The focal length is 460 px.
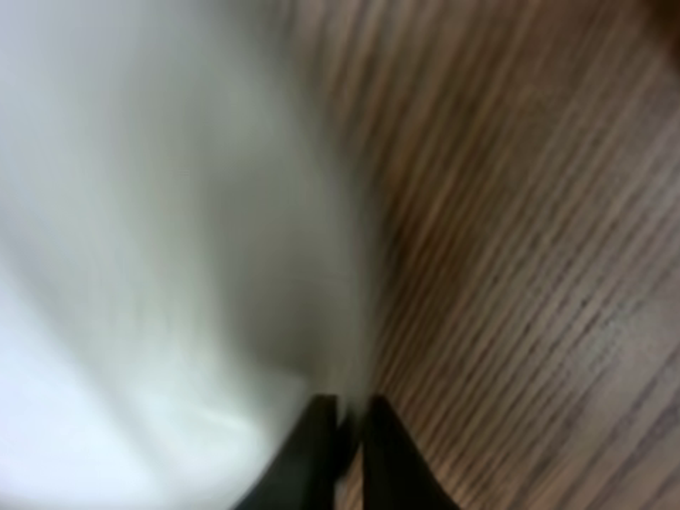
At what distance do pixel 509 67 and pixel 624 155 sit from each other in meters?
0.025

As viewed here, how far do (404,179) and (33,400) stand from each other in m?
0.114

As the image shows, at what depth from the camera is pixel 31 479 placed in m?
0.136

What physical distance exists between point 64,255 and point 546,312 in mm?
105

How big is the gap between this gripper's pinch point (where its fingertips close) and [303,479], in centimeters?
3.5

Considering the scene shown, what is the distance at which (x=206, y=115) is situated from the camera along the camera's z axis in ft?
0.286

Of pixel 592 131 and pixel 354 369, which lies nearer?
pixel 592 131

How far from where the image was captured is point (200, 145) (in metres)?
0.089

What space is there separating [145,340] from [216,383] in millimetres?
20

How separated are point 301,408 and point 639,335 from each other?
0.076 meters

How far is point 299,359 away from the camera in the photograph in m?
0.106

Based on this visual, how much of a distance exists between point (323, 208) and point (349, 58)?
28 millimetres

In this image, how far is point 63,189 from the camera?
3.79 inches

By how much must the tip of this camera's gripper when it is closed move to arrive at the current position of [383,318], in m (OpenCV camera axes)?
(0.009, -0.021, 0.005)

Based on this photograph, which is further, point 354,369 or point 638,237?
point 354,369

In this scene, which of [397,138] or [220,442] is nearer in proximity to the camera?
[397,138]

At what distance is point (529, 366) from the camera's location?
0.324 feet

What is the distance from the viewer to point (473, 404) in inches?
4.13

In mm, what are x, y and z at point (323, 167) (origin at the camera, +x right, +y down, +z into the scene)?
(-3, -17, 89)

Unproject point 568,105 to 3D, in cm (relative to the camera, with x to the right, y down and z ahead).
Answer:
(3.9, -2.6, 7.8)

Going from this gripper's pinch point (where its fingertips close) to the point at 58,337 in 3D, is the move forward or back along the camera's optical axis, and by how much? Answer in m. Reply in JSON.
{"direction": "forward", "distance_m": 0.018}

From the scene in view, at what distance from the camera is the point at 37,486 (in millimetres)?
137

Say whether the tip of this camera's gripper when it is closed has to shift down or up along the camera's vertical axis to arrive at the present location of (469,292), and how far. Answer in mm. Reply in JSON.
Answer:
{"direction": "up", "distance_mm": 27}

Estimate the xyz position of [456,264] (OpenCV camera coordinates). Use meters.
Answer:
(0.024, 0.002, 0.092)

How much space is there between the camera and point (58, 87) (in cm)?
8.8
